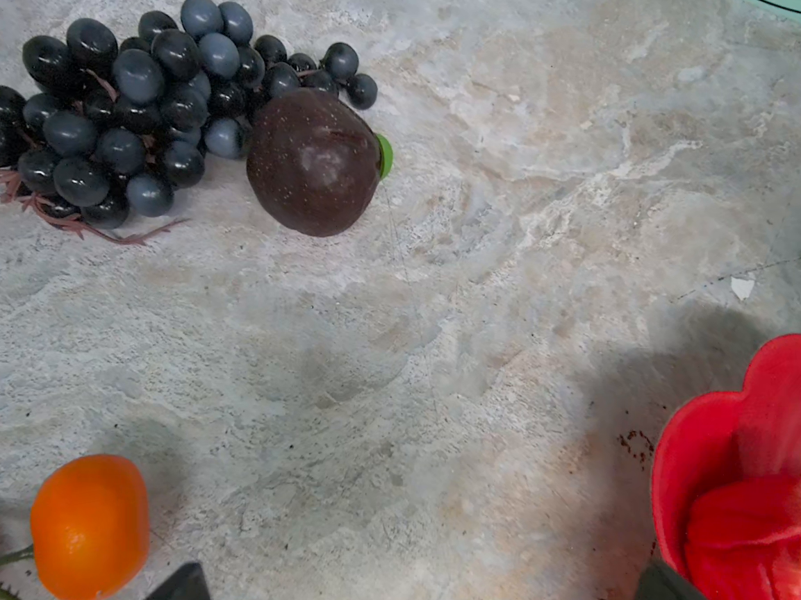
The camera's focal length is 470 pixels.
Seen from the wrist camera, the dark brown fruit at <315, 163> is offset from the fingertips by 4.3 centimeters left.
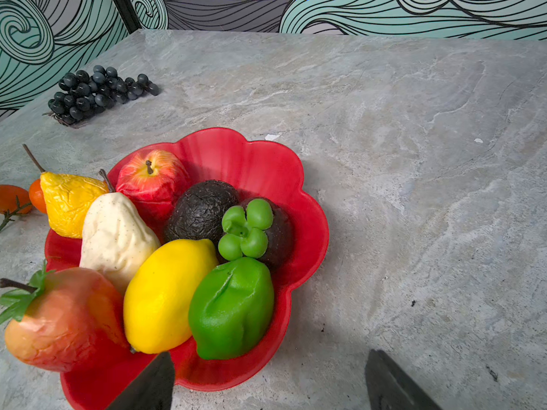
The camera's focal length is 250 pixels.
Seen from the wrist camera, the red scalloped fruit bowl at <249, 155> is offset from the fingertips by 1.8 centimeters left.
